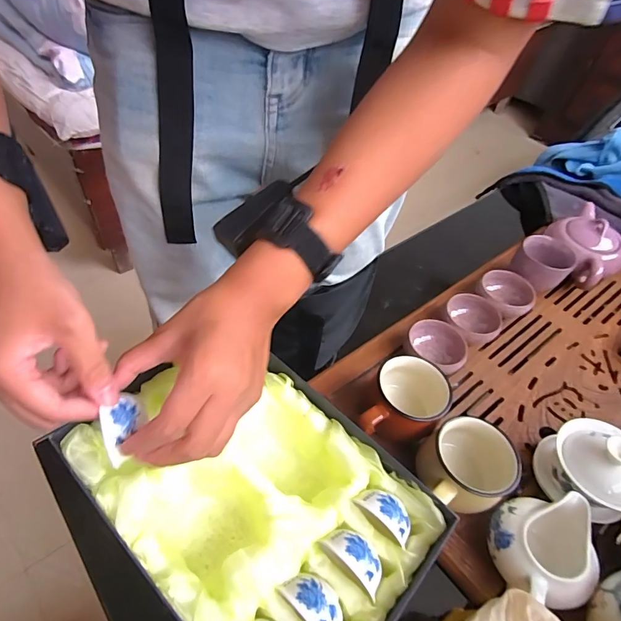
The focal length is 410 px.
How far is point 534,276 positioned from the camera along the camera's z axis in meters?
0.555

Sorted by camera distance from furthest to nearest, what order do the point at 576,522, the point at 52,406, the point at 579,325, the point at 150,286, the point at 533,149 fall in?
the point at 533,149
the point at 579,325
the point at 150,286
the point at 576,522
the point at 52,406

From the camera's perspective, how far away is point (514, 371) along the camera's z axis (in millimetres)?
499

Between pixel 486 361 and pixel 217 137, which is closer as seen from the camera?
pixel 217 137

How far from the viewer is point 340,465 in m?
0.324

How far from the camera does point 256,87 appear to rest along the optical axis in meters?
0.377

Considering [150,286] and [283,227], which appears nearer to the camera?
[283,227]

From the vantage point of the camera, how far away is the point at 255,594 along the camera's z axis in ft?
0.817

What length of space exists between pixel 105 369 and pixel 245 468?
0.129 m

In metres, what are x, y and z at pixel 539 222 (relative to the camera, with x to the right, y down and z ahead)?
(0.354, -0.134, 0.702)

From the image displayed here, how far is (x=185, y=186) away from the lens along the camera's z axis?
15.53 inches

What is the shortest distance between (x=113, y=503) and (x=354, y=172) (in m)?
0.284

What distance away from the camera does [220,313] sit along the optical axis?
0.859ft

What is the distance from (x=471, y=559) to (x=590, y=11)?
380 mm

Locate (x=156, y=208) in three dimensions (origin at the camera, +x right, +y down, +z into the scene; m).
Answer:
(-0.163, -0.104, 0.415)

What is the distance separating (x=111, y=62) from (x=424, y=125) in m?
0.278

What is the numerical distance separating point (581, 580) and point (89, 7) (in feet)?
1.999

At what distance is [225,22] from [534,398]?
1.539ft

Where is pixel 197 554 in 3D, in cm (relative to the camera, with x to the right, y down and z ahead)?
(-9.5, 20.4, 31.5)

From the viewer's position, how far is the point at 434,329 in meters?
0.490

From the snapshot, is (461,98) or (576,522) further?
(576,522)

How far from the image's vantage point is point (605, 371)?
513mm

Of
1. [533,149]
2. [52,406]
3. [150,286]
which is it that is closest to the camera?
[52,406]
